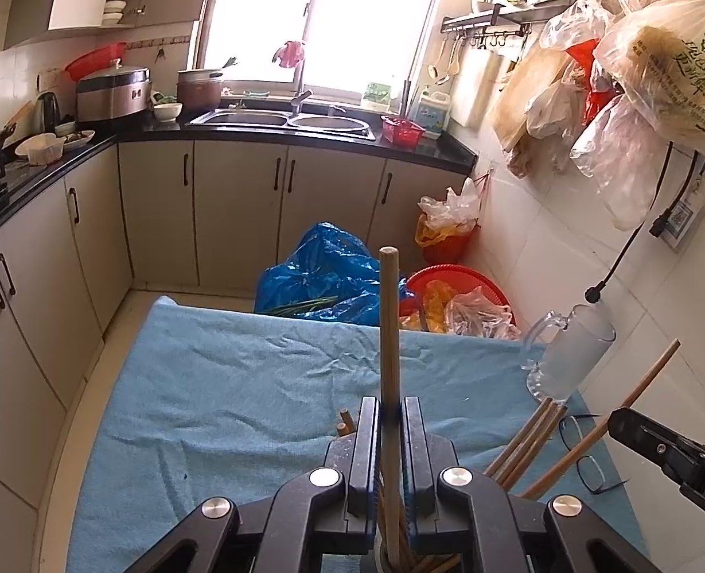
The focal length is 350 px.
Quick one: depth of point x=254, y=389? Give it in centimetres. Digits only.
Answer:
40.9
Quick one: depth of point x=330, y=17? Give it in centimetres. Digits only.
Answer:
139.5
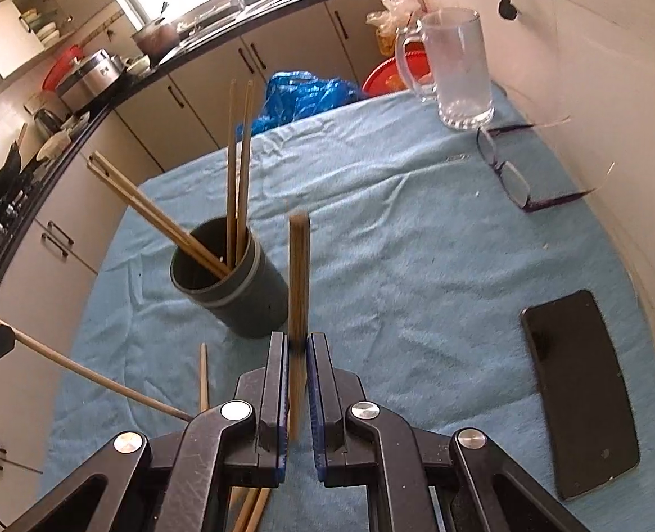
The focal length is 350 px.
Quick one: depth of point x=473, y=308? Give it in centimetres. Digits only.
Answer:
28.1
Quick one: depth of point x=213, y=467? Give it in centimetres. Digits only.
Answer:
5.8
